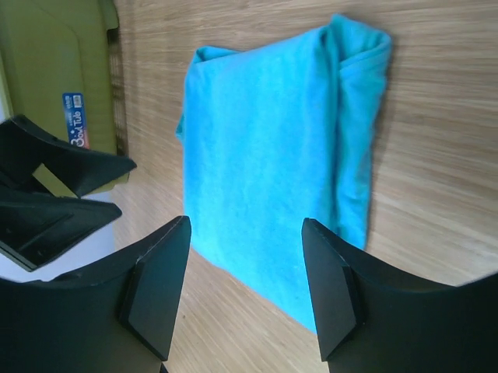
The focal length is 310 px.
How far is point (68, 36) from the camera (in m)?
0.438
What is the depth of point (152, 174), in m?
0.482
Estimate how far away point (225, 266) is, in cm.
28.2
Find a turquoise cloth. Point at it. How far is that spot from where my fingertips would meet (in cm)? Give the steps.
Where the fingertips would meet: pixel (244, 223), depth: about 14.9 cm
Turquoise cloth: pixel (275, 131), depth: about 21.9 cm
Ahead = object depth - fingertip depth = 21.9 - 14.9 = 7.0 cm
Right of the fingertips: about 2.1 cm
Down from the fingertips: about -5.7 cm
Distance = sqrt(ahead^2 + right^2 + down^2) = sqrt(7.0^2 + 2.1^2 + (-5.7)^2) = 9.3 cm
